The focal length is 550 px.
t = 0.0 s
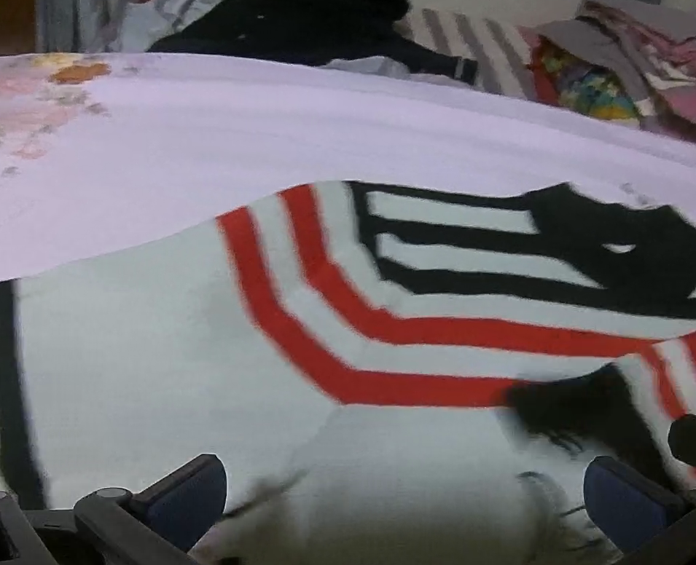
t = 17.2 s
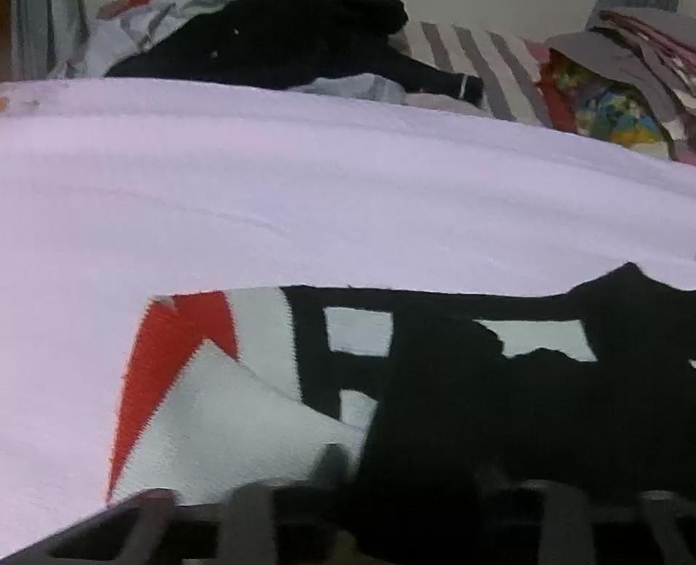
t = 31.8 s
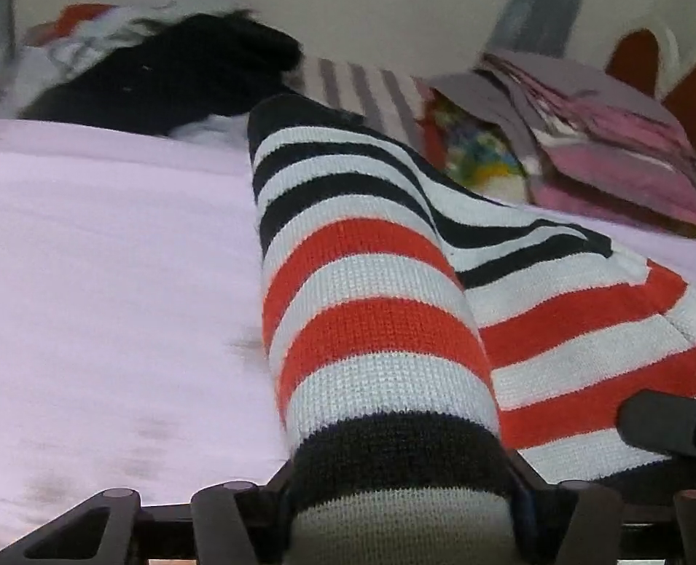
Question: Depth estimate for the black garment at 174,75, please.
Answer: About 100.5 cm

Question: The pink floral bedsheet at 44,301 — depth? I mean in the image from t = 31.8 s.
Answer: About 32.2 cm

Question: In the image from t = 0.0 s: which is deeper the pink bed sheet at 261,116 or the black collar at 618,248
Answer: The pink bed sheet

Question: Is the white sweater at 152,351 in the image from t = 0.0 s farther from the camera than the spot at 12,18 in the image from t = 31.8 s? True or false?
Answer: False

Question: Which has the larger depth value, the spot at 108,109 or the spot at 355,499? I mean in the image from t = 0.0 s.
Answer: The spot at 108,109

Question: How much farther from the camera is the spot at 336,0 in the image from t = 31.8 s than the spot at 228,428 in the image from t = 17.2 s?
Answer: 142.1 cm

